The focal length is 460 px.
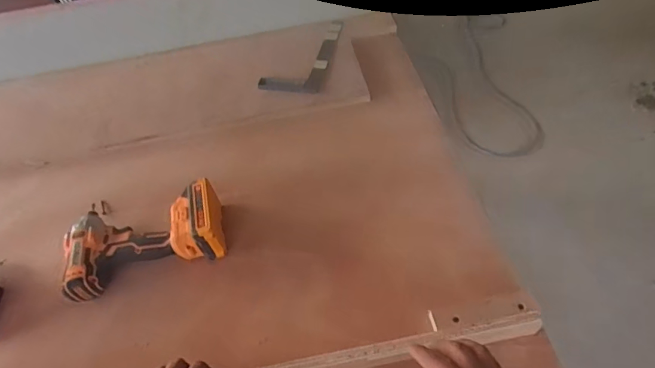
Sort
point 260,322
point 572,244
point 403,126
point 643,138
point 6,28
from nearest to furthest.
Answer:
1. point 260,322
2. point 403,126
3. point 6,28
4. point 572,244
5. point 643,138

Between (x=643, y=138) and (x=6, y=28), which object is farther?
(x=643, y=138)

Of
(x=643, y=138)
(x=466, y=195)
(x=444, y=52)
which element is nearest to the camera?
(x=466, y=195)

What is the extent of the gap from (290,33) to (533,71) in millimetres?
1560

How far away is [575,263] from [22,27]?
1842 mm

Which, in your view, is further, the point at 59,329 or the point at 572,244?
the point at 572,244

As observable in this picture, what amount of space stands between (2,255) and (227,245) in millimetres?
386

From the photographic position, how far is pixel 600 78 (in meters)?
2.11

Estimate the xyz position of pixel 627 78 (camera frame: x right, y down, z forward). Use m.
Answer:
(1.379, -0.484, 2.090)

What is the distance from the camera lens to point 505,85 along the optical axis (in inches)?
85.35

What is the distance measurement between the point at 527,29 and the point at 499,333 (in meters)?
2.17

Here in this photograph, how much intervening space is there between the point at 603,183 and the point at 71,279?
5.970 feet

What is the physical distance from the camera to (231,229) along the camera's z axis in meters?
0.74

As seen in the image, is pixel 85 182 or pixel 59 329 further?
pixel 85 182

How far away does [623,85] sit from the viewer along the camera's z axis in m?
2.08

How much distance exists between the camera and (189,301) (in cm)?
66.2

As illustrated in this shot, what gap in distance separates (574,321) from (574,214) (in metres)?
0.40

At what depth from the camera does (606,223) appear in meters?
1.66

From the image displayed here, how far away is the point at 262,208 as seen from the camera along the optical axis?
76.8 cm

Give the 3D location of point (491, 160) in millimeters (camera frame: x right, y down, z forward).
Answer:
(652, -94, 1809)

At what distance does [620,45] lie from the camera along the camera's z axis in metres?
2.14

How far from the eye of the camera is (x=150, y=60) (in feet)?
3.32

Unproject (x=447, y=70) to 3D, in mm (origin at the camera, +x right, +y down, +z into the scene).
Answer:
(600, -567, 2279)
